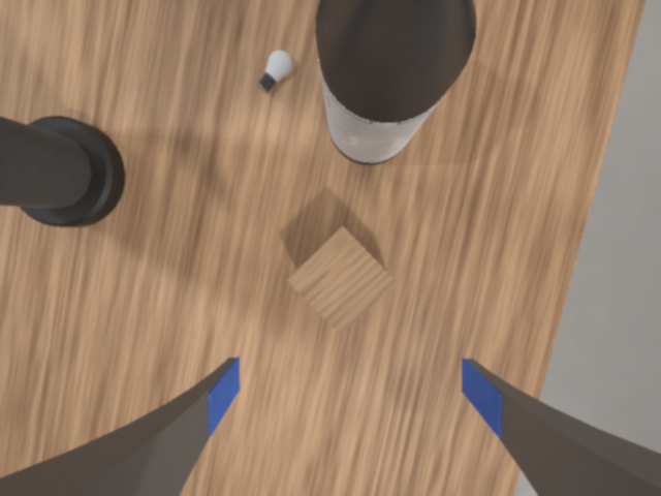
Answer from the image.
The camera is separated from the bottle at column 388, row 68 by 133 mm.
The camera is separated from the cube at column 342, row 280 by 245 mm.
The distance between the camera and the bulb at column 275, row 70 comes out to 275 mm.
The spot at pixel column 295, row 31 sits 288 mm from the camera.
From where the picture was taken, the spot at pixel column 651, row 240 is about 982 mm away.
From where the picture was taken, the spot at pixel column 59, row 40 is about 295 mm away.
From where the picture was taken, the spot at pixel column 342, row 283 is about 245 mm away.
